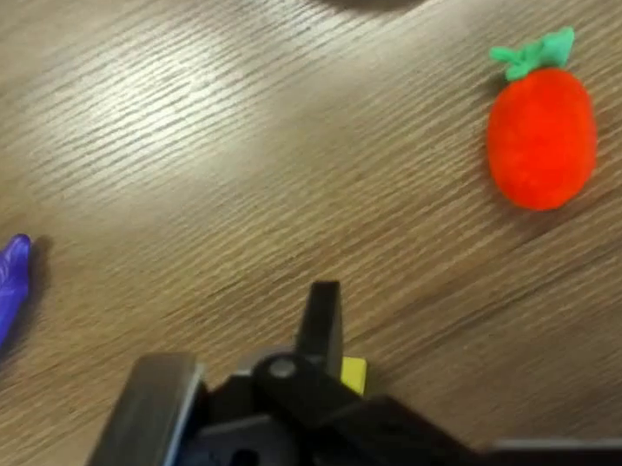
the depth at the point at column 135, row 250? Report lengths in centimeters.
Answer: 31 centimeters
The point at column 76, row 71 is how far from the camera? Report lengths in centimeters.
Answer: 30 centimeters
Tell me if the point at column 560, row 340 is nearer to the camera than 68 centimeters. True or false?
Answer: true
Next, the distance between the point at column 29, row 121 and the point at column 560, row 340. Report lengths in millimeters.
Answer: 259 millimeters
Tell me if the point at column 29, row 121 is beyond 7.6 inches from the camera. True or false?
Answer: true
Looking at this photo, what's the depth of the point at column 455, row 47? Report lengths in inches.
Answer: 11 inches
